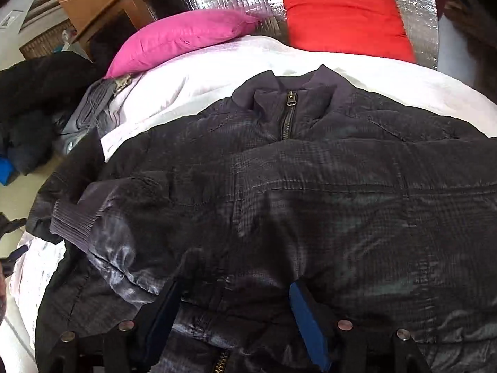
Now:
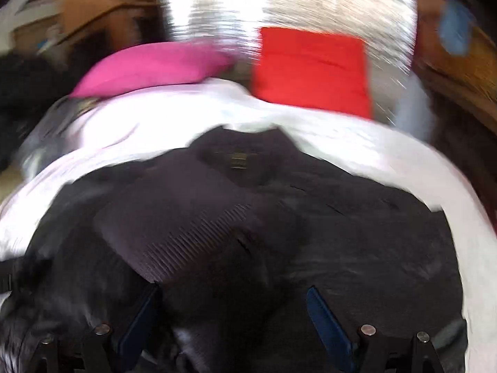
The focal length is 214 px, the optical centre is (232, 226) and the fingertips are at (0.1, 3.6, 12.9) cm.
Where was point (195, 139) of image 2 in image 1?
[241, 86]
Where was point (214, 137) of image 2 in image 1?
[260, 82]
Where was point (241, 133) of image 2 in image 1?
[287, 77]
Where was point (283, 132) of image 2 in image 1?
[329, 70]
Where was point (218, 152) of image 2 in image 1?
[269, 93]
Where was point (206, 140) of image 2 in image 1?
[253, 85]
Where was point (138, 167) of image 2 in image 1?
[186, 122]
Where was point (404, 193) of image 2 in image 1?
[462, 122]
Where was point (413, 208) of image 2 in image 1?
[473, 136]
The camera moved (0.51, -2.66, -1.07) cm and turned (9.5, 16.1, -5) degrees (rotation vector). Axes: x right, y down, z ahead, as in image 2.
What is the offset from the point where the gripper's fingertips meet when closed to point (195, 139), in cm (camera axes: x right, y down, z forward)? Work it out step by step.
Same point in image 1: (241, 86)
Lens distortion: too large to triangulate
Depth by eye ≈ 29.2 cm
Right of the camera ≈ -5.4 cm
Down from the camera ≈ -12.7 cm
Offset = (right, down, depth) − fingertips = (-5.4, -12.7, 29.2) − (0.1, 3.6, 12.9) = (-5.5, -16.3, 16.3) cm
Is that point where the fingertips would close? no
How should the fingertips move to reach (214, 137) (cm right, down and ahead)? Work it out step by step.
Same point in image 1: (260, 82)
Lens distortion: too large to triangulate
Depth by eye ≈ 28.9 cm
Right of the camera ≈ -2.6 cm
Down from the camera ≈ -12.8 cm
Offset = (right, down, depth) − fingertips = (-2.6, -12.8, 28.9) − (0.1, 3.6, 12.9) = (-2.7, -16.4, 16.0) cm
Is that point where the fingertips would close? no
